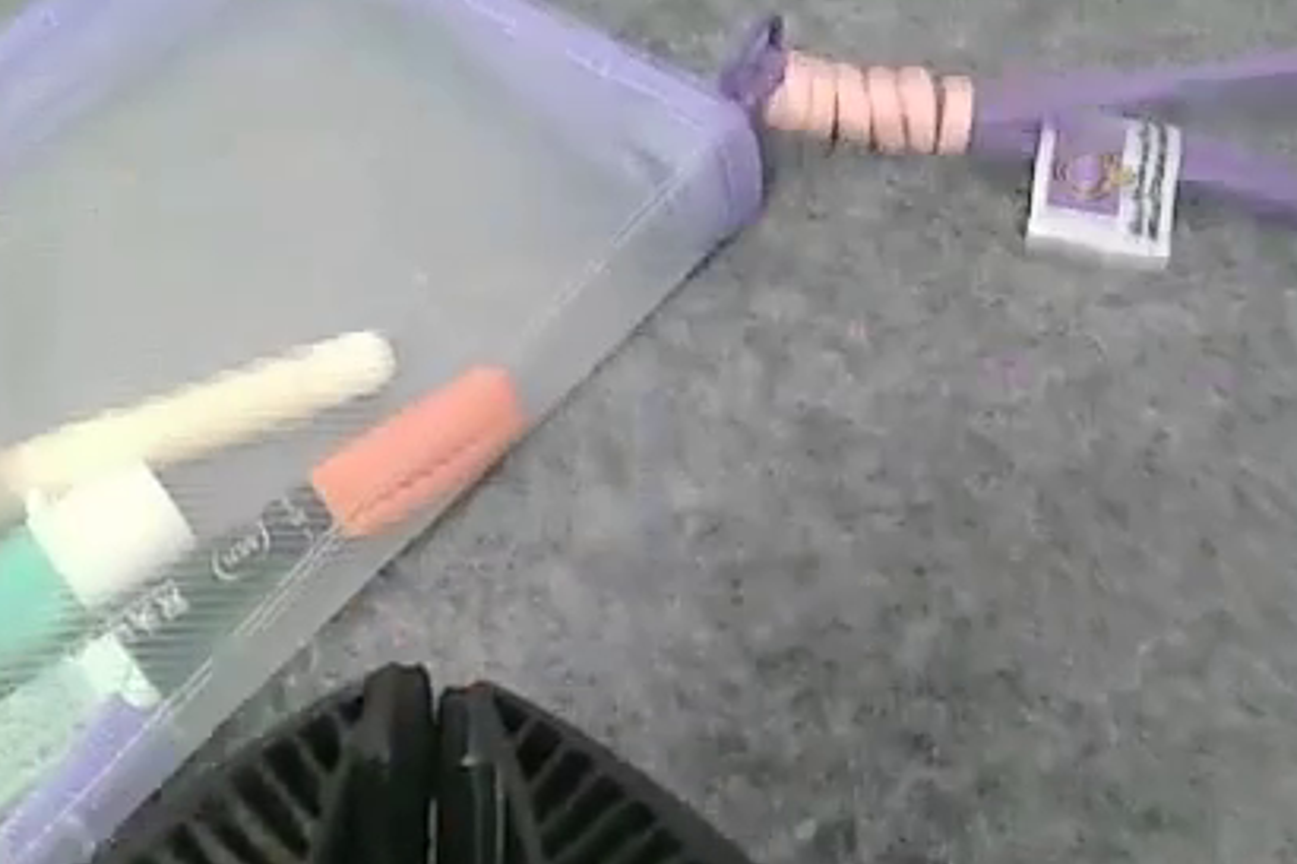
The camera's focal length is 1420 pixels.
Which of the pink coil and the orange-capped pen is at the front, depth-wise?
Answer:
orange-capped pen
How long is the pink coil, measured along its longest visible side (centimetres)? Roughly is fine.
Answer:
4
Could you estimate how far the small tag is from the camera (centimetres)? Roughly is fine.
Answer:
30
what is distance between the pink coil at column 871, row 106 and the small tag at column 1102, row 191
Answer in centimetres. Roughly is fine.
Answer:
5
